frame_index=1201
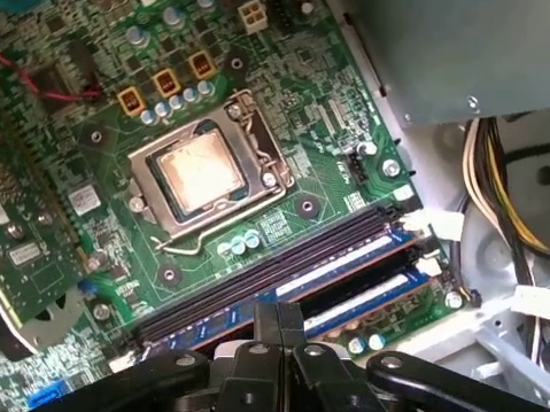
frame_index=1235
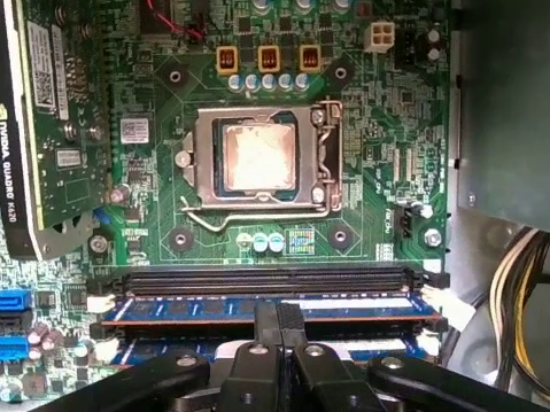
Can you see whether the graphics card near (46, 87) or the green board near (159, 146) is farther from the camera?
green board
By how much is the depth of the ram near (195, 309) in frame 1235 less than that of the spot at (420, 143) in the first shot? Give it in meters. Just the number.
0.030
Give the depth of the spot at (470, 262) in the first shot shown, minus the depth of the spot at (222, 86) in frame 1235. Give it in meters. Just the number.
0.035
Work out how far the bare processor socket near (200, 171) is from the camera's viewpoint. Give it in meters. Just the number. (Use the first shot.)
0.210
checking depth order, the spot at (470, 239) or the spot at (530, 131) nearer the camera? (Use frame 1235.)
spot at (530, 131)
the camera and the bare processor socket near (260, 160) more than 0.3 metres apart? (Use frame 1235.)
No.
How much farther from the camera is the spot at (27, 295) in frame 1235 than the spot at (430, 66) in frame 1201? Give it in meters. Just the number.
0.041
